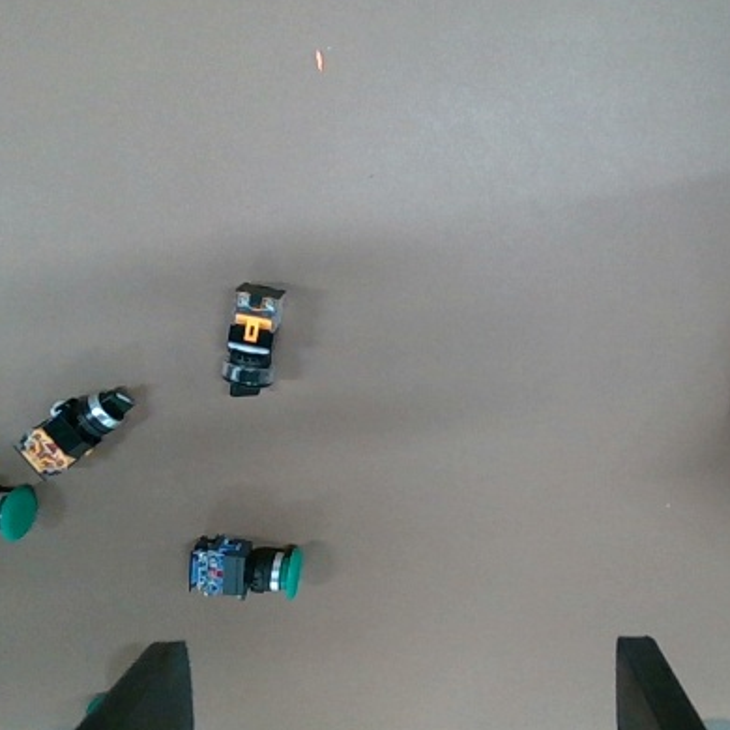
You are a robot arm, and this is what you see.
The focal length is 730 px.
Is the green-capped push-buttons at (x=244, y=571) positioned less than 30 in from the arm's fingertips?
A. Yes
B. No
A. Yes
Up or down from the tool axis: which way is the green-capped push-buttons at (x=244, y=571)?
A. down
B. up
A. down
